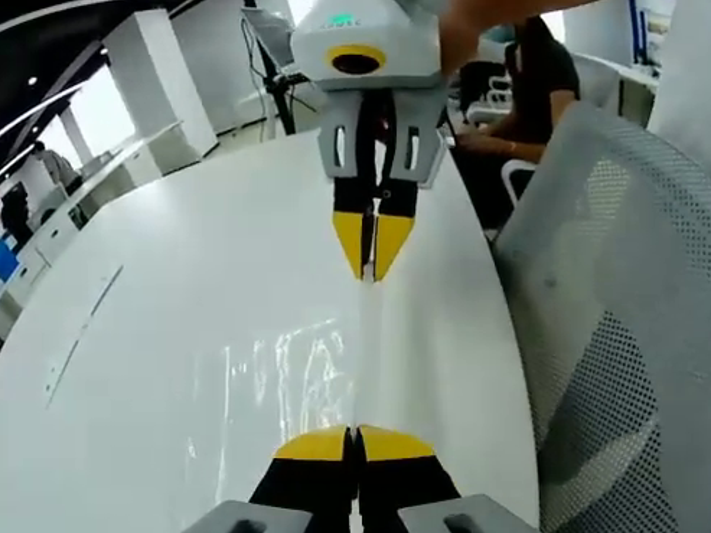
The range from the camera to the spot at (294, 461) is 7.7 centimetres.
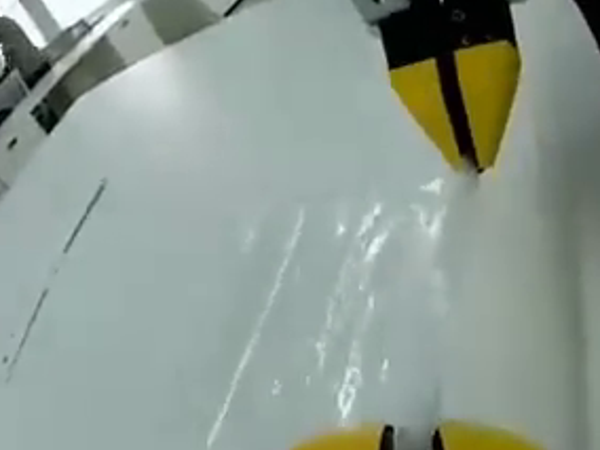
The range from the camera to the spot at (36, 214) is 67.7 centimetres.
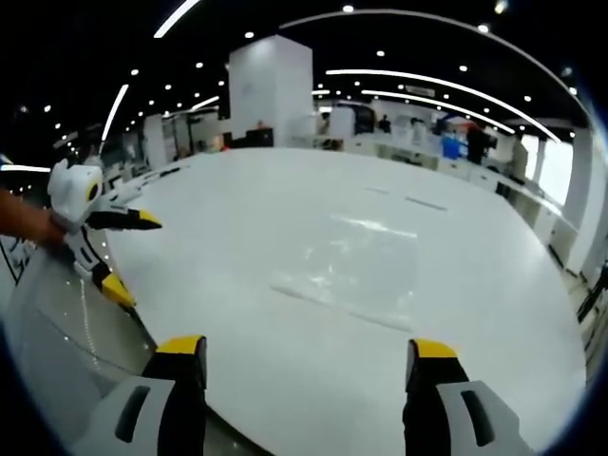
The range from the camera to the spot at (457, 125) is 339.6 centimetres.
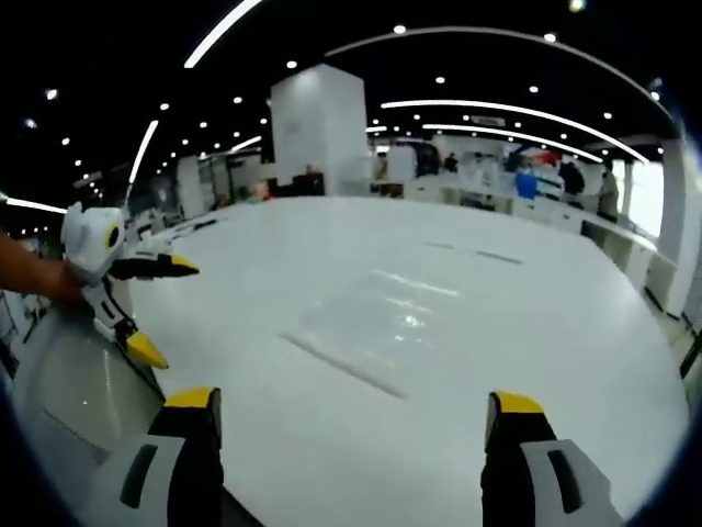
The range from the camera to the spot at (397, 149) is 213.6 centimetres.
